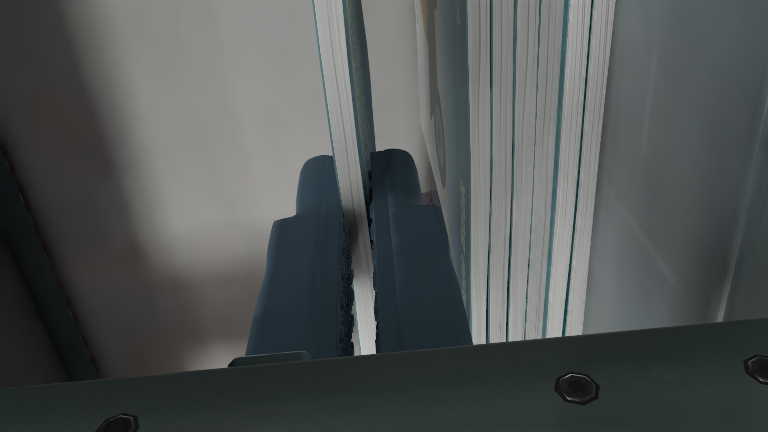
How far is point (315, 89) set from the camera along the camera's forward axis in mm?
497

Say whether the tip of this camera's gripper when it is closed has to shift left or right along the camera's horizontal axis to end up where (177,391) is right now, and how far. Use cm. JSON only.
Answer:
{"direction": "left", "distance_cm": 1.8}

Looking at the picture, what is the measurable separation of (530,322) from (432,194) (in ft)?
0.778

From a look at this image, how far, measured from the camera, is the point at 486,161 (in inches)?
6.82

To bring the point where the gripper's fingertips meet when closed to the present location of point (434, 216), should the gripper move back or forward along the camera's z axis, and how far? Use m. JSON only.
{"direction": "back", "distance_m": 0.036}

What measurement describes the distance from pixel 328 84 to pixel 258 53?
381 millimetres

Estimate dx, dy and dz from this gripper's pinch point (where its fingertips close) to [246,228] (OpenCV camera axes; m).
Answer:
(-0.113, 0.018, 0.394)

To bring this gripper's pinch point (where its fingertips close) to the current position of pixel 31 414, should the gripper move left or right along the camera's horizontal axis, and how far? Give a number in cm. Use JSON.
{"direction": "left", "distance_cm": 3.4}

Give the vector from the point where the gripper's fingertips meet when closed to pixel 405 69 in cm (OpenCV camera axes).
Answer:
(2.2, -10.4, 32.8)

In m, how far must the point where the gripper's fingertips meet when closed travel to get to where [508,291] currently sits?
0.062

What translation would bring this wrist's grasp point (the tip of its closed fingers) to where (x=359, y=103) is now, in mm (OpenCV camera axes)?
(0, -18, -17)

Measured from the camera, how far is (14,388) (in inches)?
3.07

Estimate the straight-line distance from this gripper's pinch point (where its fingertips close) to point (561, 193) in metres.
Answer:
0.055

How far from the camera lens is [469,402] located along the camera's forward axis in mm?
70

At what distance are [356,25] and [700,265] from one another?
100 mm

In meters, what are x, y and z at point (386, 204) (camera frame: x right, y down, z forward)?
(0.001, -0.002, 0.135)

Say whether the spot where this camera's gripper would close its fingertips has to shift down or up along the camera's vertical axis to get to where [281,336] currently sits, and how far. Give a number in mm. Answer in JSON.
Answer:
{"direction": "down", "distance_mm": 26}

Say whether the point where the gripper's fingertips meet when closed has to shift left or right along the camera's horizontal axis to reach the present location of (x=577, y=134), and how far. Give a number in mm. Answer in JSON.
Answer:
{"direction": "right", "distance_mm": 55}

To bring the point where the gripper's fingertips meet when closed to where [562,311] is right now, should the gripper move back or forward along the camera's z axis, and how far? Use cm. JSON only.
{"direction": "forward", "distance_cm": 3.4}

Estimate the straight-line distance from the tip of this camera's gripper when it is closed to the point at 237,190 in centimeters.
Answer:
39.3
